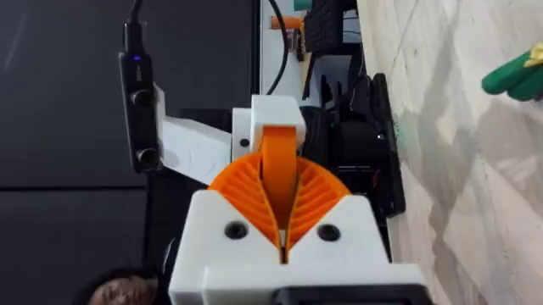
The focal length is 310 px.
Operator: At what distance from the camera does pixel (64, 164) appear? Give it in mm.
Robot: 2224 millimetres
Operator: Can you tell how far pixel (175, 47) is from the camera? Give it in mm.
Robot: 2292 millimetres
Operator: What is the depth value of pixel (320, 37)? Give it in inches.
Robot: 35.5 inches
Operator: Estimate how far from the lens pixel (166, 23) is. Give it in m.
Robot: 2.303 metres
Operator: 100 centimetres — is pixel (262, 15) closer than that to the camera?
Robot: nope
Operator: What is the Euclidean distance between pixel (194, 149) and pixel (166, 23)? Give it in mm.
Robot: 2299 millimetres
